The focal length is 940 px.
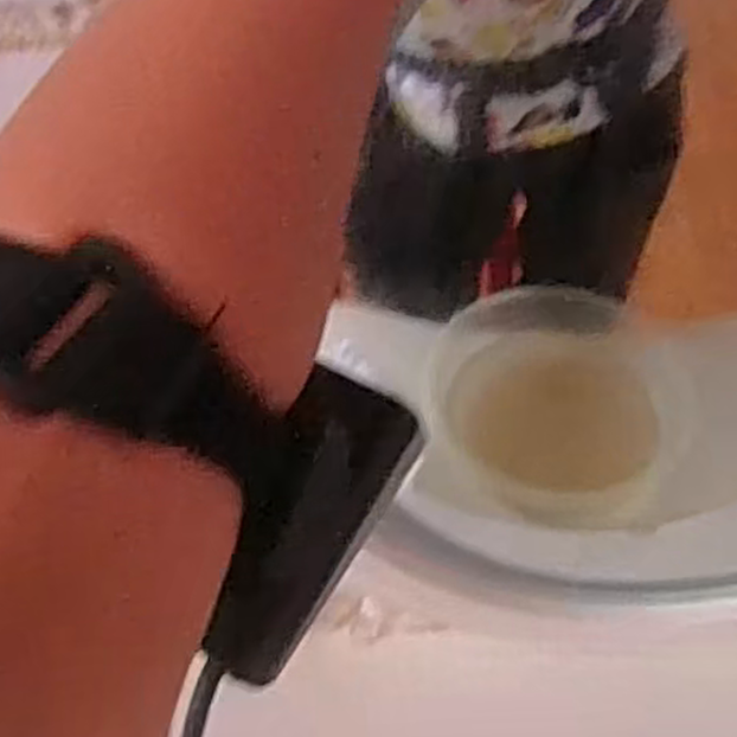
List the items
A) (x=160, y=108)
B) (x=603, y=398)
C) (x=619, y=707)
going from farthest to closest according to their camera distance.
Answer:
(x=603, y=398) → (x=619, y=707) → (x=160, y=108)

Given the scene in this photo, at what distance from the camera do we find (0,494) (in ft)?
0.45

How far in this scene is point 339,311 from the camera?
1035mm

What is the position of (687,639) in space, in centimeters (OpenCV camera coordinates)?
(26.2, 22.2, 78.7)

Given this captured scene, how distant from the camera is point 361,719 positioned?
2.572 ft

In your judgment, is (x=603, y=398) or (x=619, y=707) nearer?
(x=619, y=707)

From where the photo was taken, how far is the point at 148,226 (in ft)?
0.48

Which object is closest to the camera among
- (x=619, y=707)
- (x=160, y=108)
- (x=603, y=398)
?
(x=160, y=108)

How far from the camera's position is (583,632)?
0.80 meters

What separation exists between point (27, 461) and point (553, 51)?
2.538 ft

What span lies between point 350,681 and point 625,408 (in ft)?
1.20

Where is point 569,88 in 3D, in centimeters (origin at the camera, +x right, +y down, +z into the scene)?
(18.0, -25.2, 84.5)

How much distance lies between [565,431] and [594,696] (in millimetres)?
241

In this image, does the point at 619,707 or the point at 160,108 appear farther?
the point at 619,707

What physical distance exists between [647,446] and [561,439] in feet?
0.26

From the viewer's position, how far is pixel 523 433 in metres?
0.92

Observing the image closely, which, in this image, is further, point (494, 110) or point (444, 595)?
point (494, 110)

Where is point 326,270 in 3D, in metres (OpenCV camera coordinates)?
(-0.008, -0.019, 0.183)

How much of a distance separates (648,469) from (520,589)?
0.26m

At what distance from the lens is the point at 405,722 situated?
794 millimetres

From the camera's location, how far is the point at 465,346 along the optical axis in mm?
964

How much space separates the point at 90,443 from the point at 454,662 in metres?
0.71

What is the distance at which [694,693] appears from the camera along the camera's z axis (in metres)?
0.79
